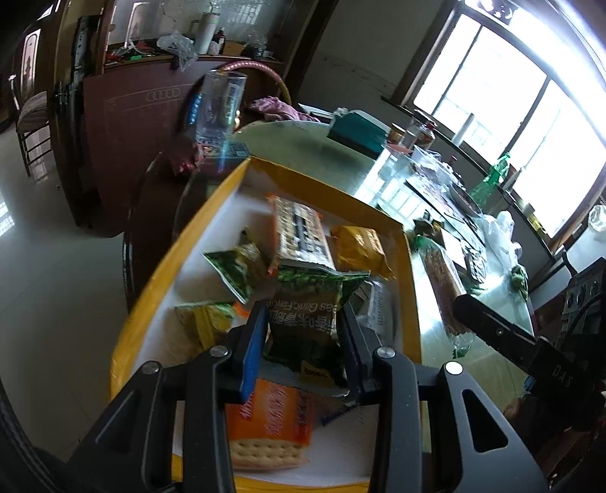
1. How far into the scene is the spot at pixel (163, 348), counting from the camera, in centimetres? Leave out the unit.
13.9
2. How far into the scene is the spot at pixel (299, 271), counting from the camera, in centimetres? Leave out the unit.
11.6
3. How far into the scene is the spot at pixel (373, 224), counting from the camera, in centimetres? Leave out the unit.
29.6
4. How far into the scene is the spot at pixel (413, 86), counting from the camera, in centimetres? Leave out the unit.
121.2
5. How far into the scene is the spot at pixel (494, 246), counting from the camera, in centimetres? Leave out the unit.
54.2
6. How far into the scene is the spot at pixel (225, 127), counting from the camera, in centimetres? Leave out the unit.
38.9
